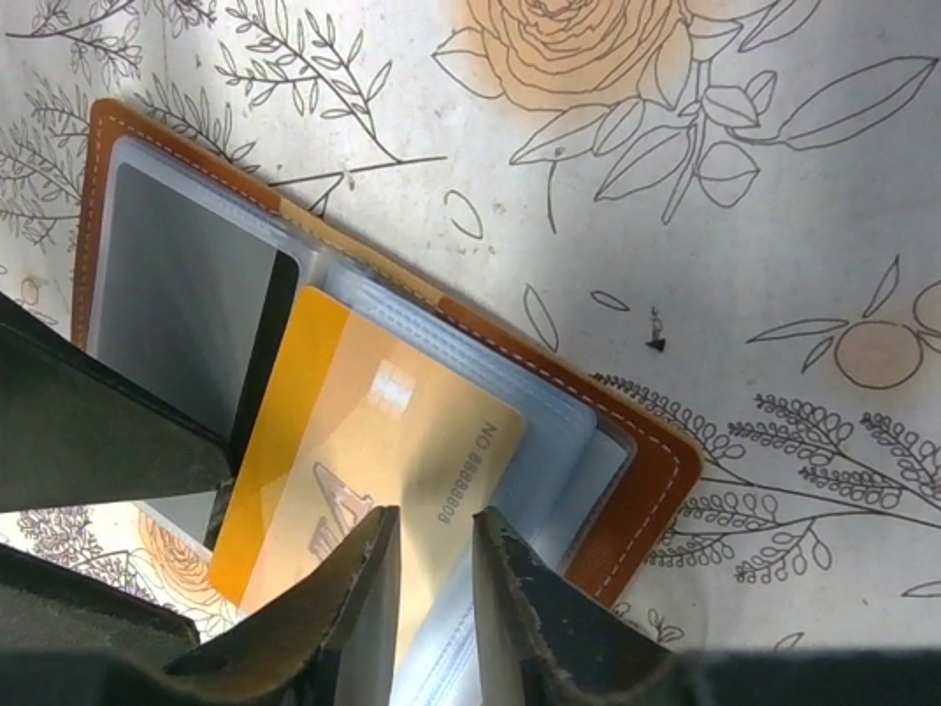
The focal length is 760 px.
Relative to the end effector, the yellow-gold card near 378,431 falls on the left.
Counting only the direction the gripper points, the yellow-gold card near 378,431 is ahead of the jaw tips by 17 mm.
